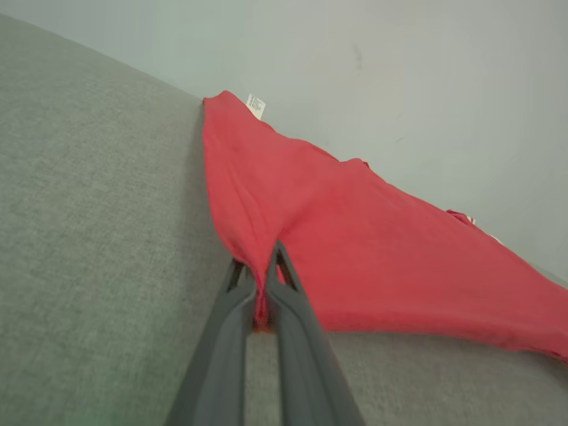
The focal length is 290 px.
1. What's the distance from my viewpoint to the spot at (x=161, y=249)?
12.2 centimeters
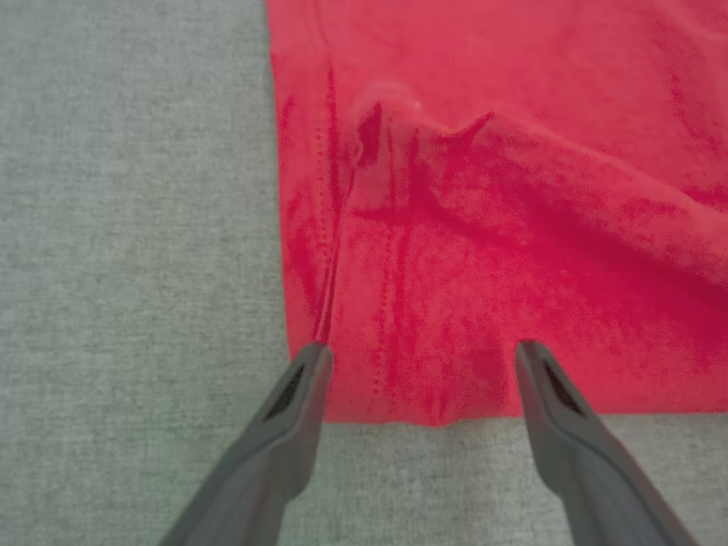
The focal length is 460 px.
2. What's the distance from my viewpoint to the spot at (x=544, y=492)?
11.1 centimeters
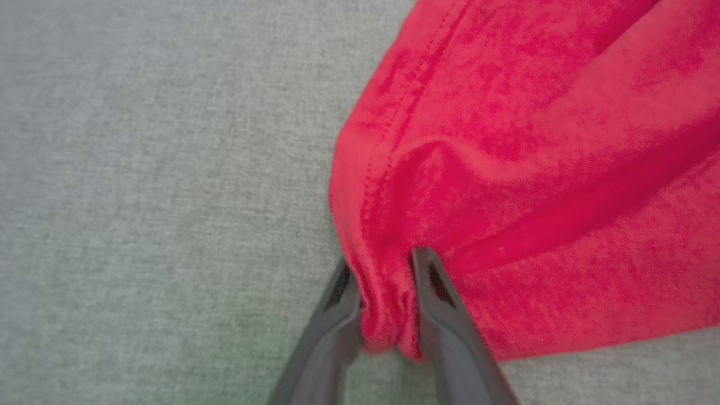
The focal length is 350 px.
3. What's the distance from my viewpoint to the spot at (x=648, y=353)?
8.6 centimeters
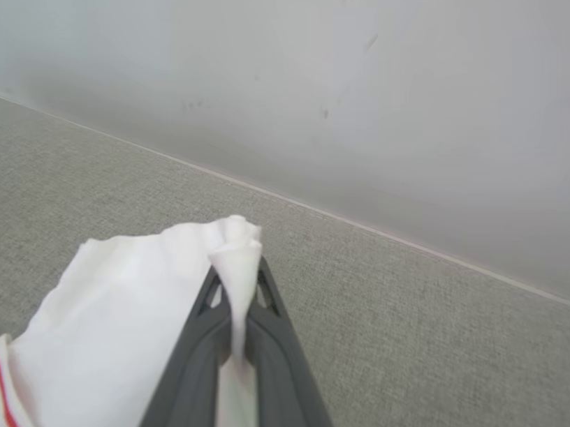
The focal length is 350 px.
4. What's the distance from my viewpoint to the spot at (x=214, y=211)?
23.8 centimeters
